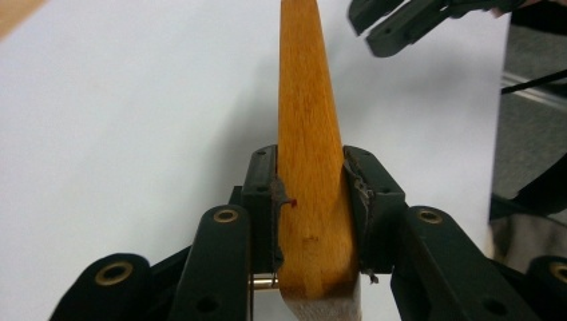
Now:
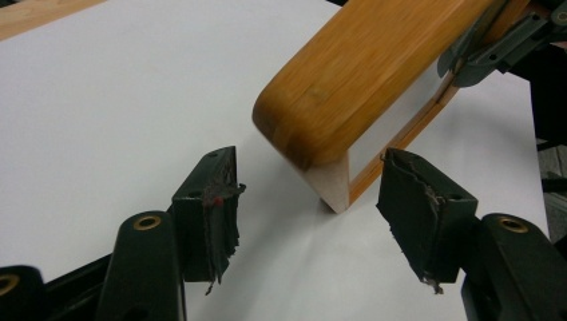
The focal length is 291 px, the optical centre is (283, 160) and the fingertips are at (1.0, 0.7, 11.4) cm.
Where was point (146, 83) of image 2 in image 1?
[92, 103]
